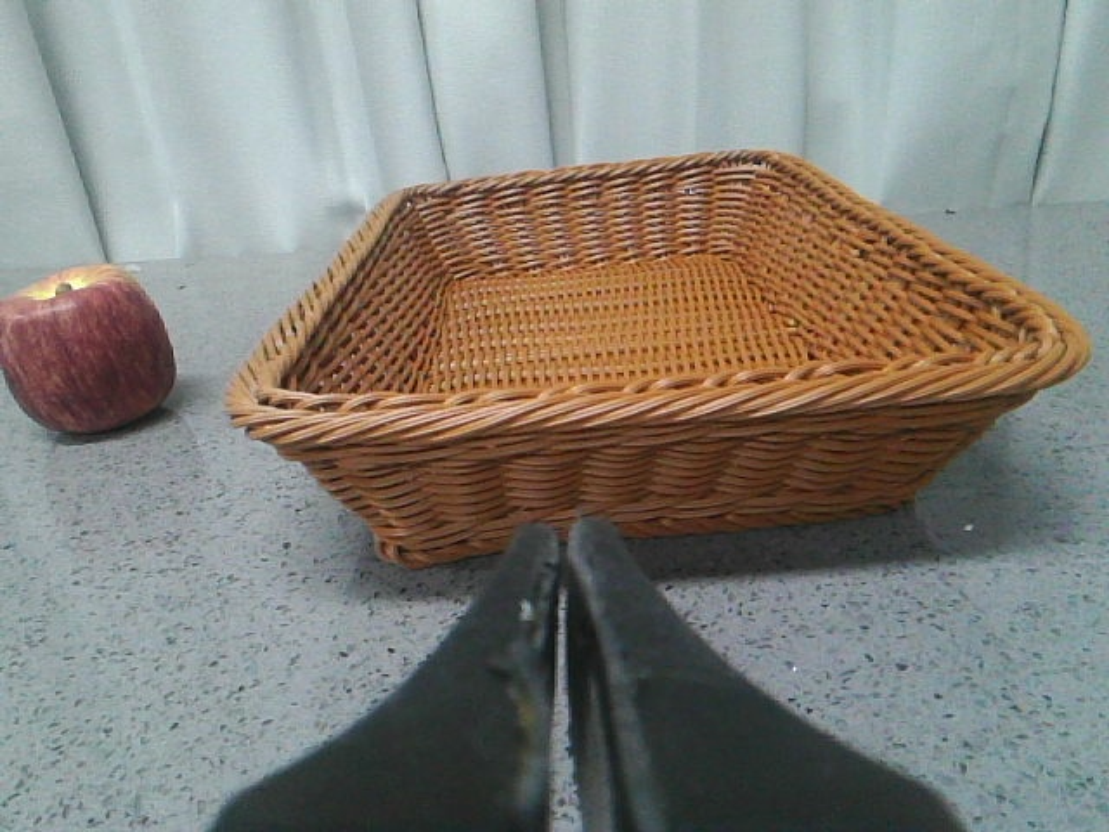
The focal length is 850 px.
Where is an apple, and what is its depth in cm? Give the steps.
Position in the image: (85, 347)
Edge pixels: (48, 275), (121, 427)
Size in the image = sqrt((121 - 48)^2 + (427 - 275)^2) = 169 px
True size ≈ 7.4 cm
Distance from the camera = focal length * true size / size in the image = 850 * 7.4 / 169 = 37.2 cm
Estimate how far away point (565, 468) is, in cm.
24.1
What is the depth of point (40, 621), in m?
0.26
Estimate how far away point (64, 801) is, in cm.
20.0
